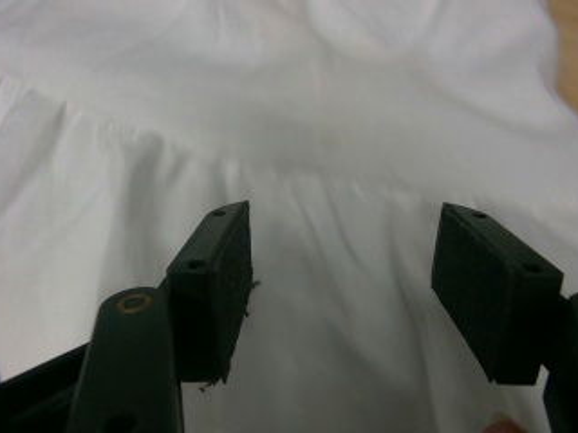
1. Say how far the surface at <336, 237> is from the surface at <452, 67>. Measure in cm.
About 10.4 centimetres.
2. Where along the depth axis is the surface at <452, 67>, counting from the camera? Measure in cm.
About 18.5 centimetres.
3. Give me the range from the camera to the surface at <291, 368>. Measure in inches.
About 4.8 inches.
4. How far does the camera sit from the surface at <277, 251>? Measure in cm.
About 15.6 centimetres.
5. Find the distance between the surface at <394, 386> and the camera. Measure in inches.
About 4.6 inches.
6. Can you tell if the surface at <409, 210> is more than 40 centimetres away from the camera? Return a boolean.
False
